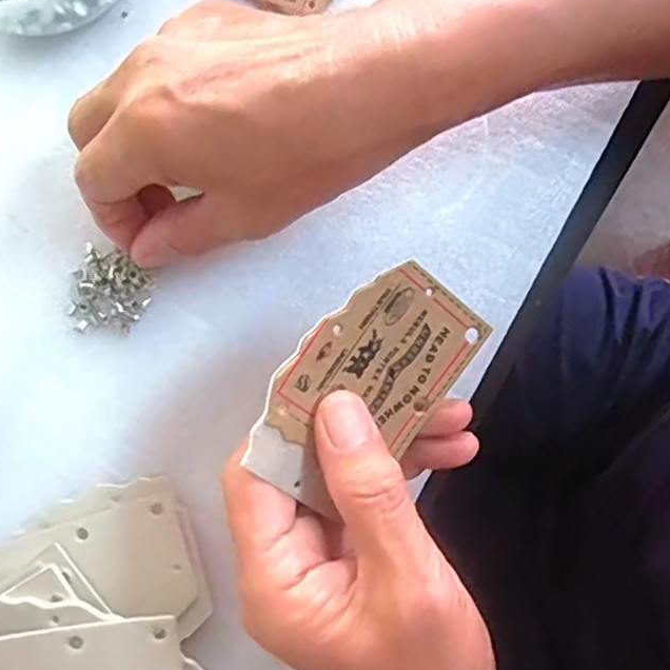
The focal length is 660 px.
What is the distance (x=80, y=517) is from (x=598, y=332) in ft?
1.039

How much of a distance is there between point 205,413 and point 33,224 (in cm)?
11.2

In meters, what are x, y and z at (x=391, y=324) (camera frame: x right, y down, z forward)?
(0.018, -0.003, 0.218)

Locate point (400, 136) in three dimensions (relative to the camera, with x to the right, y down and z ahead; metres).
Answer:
(0.021, -0.063, 0.208)

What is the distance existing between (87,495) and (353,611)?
124 mm

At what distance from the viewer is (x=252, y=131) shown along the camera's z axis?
0.662 feet

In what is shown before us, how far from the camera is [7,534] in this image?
264 millimetres

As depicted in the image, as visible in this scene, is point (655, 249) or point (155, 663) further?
point (655, 249)

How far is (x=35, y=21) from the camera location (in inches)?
11.12

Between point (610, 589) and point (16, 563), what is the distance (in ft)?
0.923

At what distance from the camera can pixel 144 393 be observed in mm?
275

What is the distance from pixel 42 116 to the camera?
292mm

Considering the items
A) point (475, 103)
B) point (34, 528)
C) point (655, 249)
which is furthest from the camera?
point (655, 249)

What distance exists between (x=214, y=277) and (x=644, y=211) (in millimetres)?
941

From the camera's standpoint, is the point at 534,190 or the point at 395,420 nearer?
the point at 395,420

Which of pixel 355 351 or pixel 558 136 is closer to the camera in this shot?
pixel 355 351

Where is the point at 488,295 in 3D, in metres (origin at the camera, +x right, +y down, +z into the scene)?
(0.063, -0.016, 0.273)

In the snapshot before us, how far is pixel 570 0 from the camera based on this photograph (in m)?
0.198

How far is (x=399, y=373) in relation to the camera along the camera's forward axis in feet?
0.730

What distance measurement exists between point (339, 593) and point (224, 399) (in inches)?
3.99

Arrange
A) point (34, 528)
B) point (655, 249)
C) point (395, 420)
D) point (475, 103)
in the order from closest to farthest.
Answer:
point (475, 103) → point (395, 420) → point (34, 528) → point (655, 249)

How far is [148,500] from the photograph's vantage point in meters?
0.261

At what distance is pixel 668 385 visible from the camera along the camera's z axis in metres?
0.407
